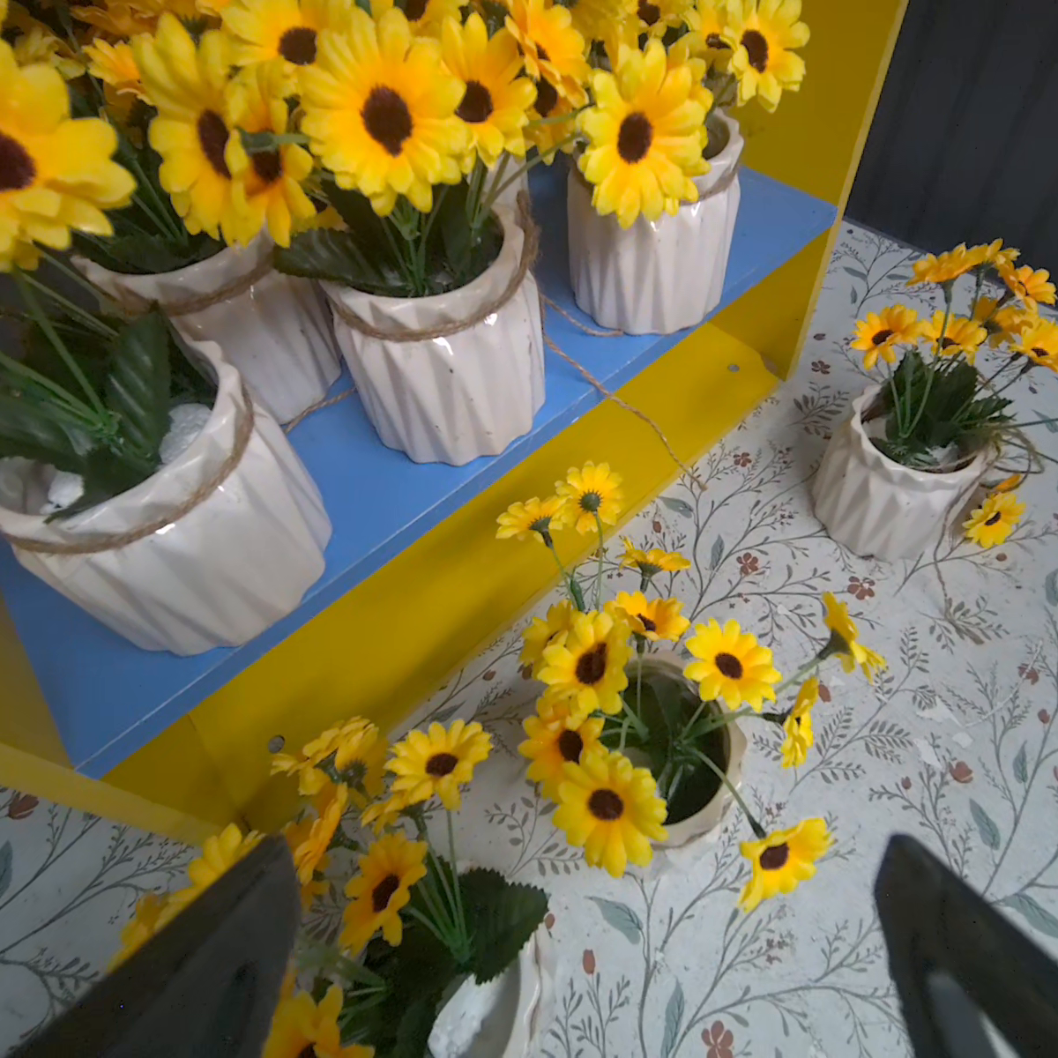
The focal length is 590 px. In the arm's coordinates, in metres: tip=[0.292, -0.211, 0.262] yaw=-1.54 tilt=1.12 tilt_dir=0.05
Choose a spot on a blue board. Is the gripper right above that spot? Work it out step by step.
Blue board: at (116, 692)
Spot straight below the gripper: (603, 964)
Gap right in the picture: about -0.181 m
Gap up in the picture: about 0.073 m
Picture right, in the arm's axes = (cos(yaw), sin(yaw)) = (cos(-1.54), sin(-1.54)) = (0.031, -1.000)
Picture up, in the arm's axes = (-sin(yaw), cos(yaw)) = (1.000, 0.031)
Move = gap right * picture right + gap up * picture up = -0.181 * (0.031, -1.000) + 0.073 * (1.000, 0.031) = (0.067, 0.183) m
New position = tip + move = (0.292, -0.211) + (0.067, 0.183) = (0.359, -0.028) m
Distance to move = sqrt(0.067^2 + 0.183^2) = 0.195 m
Lined up (within 0.02 m)? 0.195 >= 0.02, so no
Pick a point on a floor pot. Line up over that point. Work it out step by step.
Floor pot: at (187, 560)
Spot straight below the gripper: (603, 964)
Gap right in the picture: about -0.130 m
Gap up in the picture: about 0.091 m
Picture right, in the arm's axes = (cos(yaw), sin(yaw)) = (cos(-1.54), sin(-1.54)) = (0.031, -1.000)
Picture up, in the arm's axes = (-sin(yaw), cos(yaw)) = (1.000, 0.031)
Move = gap right * picture right + gap up * picture up = -0.130 * (0.031, -1.000) + 0.091 * (1.000, 0.031) = (0.087, 0.133) m
New position = tip + move = (0.292, -0.211) + (0.087, 0.133) = (0.379, -0.078) m
Distance to move = sqrt(0.087^2 + 0.133^2) = 0.159 m
Already lined up (within 0.02 m)? 0.159 >= 0.02, so no
